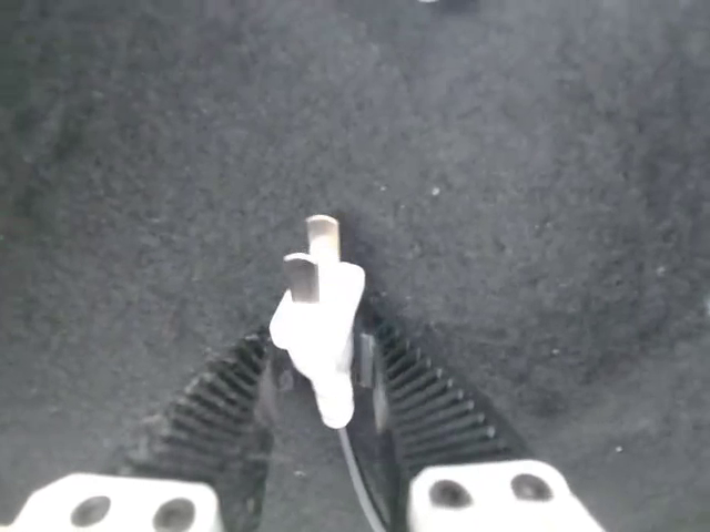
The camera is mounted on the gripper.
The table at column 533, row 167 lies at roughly 0.10 m from the camera.
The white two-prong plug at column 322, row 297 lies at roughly 0.10 m from the camera.
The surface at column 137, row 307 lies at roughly 0.12 m from the camera.
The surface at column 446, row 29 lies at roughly 0.09 m from the camera.
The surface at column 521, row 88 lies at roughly 0.09 m from the camera.
